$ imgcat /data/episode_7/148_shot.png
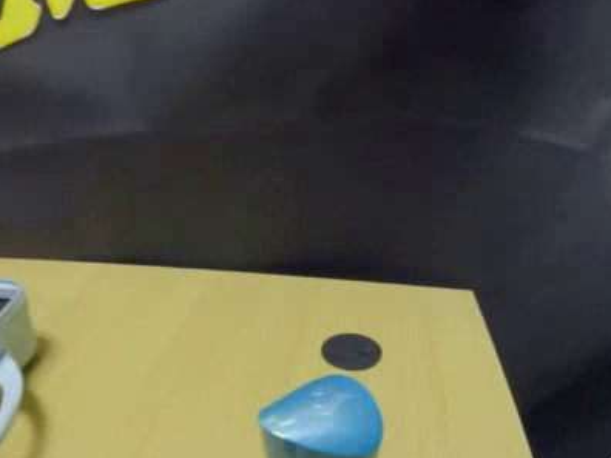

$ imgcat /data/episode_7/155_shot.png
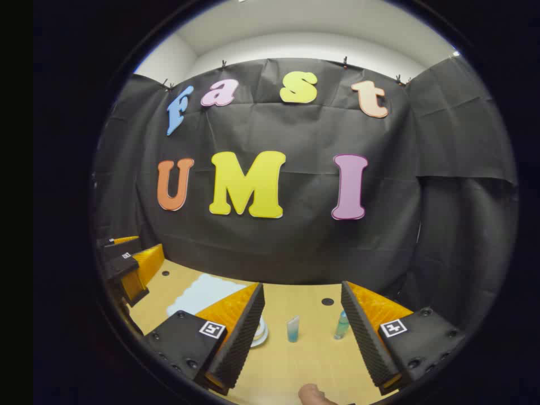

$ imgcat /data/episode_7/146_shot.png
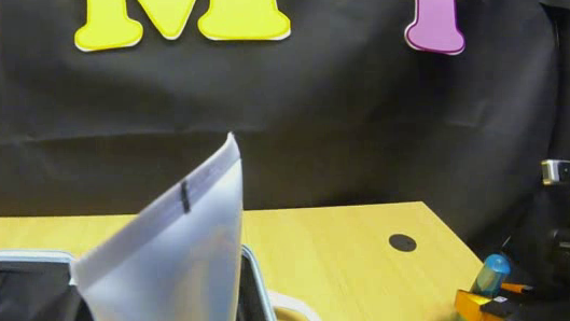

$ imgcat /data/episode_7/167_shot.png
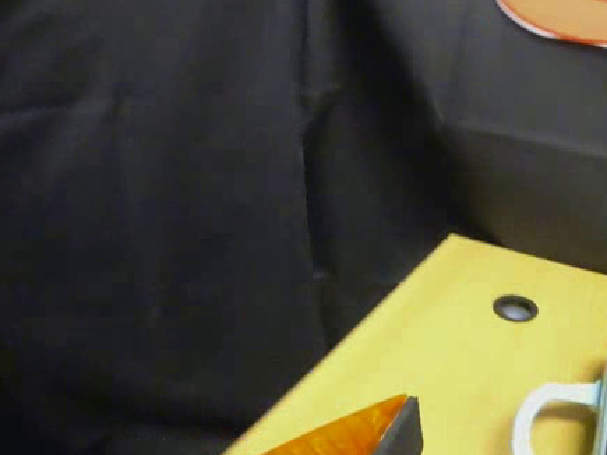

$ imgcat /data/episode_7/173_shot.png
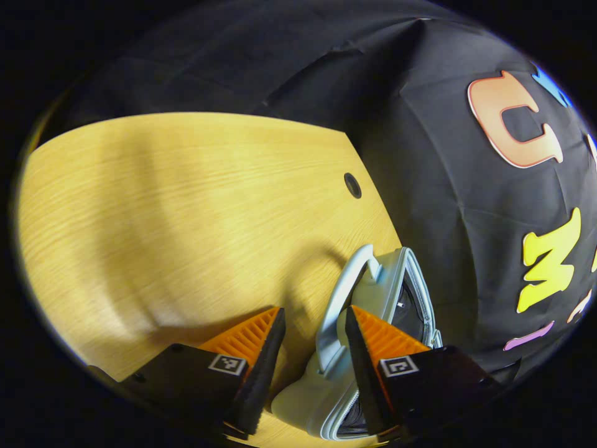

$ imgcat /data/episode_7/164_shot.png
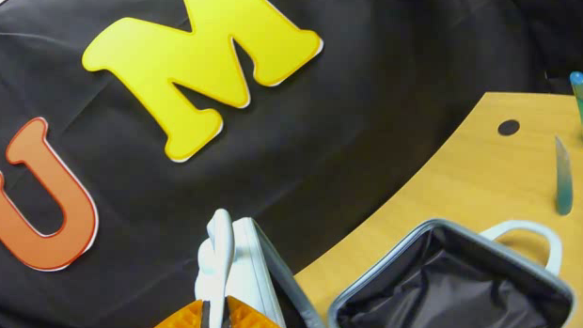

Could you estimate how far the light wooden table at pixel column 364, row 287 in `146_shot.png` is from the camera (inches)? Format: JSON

{"answer_in": 19.0}

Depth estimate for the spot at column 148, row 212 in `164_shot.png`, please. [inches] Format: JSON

{"answer_in": 18.4}

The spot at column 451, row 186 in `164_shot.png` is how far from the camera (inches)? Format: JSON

{"answer_in": 21.4}

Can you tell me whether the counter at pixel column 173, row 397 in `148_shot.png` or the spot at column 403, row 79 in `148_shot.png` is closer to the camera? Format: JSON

{"answer": "counter at pixel column 173, row 397 in `148_shot.png`"}

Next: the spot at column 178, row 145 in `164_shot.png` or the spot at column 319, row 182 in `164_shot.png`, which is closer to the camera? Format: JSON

{"answer": "spot at column 178, row 145 in `164_shot.png`"}

